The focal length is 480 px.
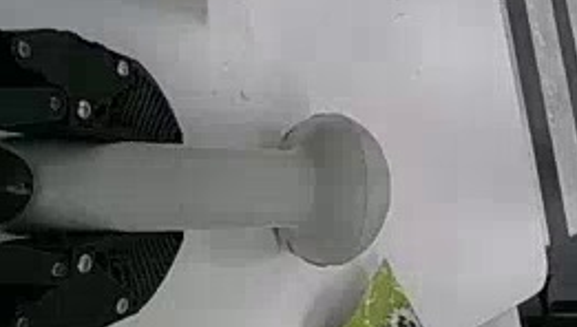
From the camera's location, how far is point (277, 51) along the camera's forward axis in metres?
0.284

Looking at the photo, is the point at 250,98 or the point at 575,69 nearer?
the point at 250,98

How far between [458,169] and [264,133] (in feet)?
0.684

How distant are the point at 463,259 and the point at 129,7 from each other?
302 mm

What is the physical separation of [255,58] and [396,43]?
5.81 inches

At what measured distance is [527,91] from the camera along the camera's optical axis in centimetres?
262.2

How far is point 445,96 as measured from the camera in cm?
40.8

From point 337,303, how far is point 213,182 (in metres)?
0.124

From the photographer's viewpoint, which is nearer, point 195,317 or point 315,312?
point 195,317

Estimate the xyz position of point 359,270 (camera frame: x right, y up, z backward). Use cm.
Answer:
(4.5, -6.7, -29.5)

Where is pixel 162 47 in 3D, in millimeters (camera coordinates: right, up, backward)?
(-59, 55, -236)

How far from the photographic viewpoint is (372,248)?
30.7 cm

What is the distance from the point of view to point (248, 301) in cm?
24.0

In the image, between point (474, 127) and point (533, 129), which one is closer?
point (474, 127)

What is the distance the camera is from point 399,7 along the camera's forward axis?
383mm

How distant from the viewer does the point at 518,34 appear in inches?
105.64

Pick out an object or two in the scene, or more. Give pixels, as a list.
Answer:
- grey T-shaped scanner (332, 191)

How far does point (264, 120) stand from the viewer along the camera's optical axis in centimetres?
26.8
